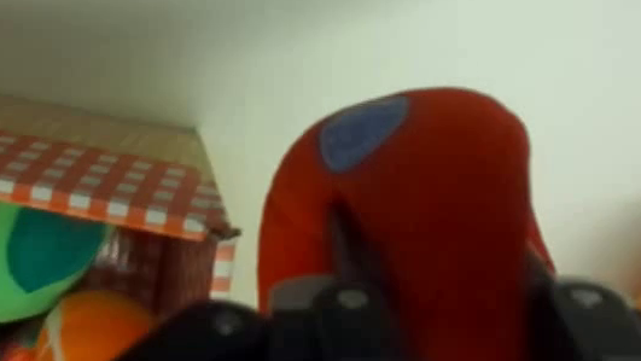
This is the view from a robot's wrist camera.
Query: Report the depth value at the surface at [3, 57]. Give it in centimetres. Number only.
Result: 32.8
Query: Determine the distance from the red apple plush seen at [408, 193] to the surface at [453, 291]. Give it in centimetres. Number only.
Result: 2.0
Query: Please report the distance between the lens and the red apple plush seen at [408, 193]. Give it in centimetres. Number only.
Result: 15.4
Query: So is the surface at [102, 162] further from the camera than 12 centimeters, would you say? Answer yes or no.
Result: yes
